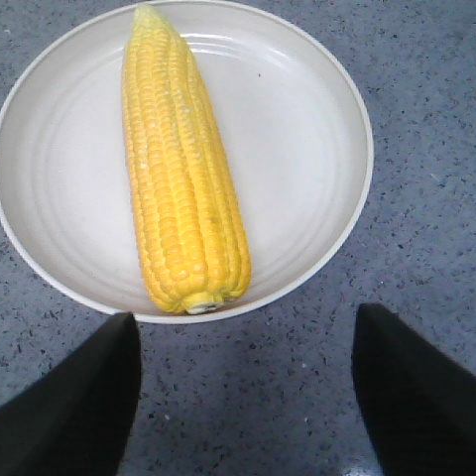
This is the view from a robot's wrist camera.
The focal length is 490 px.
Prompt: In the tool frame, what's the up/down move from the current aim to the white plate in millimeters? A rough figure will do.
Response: 26 millimetres up

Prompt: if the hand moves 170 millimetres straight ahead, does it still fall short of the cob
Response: Nope

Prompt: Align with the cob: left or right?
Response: Left

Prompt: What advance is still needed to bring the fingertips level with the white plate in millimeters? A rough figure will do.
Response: 190 millimetres

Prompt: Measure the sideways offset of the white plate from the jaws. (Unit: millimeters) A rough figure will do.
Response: 28 millimetres right

